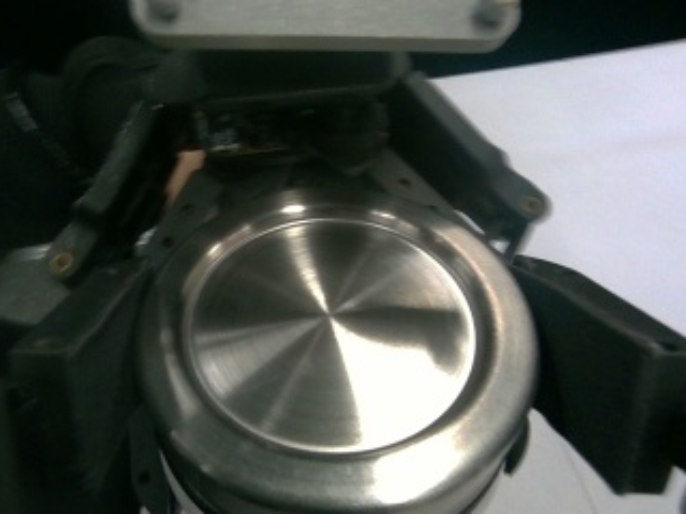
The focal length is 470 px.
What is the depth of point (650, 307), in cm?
26.3
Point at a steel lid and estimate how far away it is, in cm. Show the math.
Location: (339, 348)
Edge pixels: (140, 351), (534, 351)
Span in the image = 534 - 140 = 394 px
Actual span ~ 6.7 cm
Depth = focal length * actual span / span in the image = 470 * 6.7 / 394 = 8.0 cm
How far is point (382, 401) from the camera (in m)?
0.075
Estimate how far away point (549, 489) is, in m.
0.206
